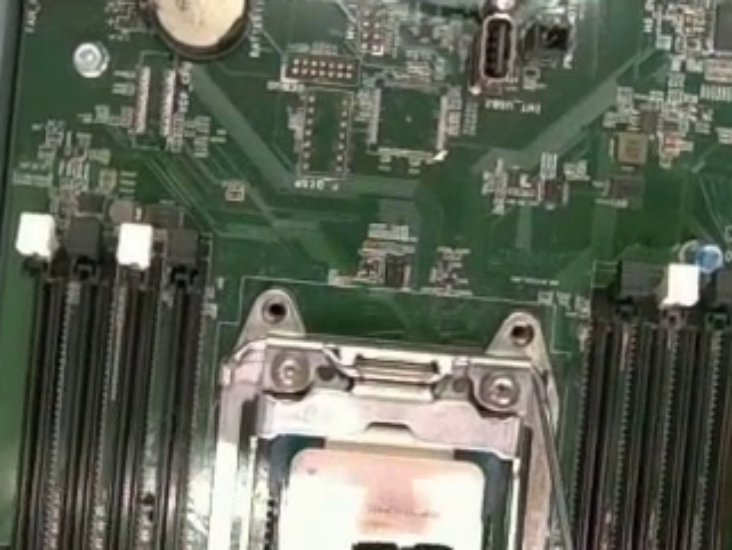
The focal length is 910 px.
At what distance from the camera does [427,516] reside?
0.199 m

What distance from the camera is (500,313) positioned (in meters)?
0.206

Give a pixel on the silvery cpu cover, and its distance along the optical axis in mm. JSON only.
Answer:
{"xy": [336, 526], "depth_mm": 198}

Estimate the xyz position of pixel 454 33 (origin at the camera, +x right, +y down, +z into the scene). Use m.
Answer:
(0.020, -0.055, 0.204)

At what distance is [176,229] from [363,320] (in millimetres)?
47

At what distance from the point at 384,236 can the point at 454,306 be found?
0.023 m

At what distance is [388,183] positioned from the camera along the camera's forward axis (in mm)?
204

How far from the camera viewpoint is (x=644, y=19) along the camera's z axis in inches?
8.09

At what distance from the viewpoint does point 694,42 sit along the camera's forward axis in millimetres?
206

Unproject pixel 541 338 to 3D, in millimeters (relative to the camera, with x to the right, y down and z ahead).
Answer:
(40, 14, 206)

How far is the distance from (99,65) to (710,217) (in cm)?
14.3

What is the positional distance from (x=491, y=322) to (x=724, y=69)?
0.079m

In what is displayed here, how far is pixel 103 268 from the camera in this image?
19.4 cm

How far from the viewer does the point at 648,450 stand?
20.6 cm

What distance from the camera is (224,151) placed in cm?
20.2
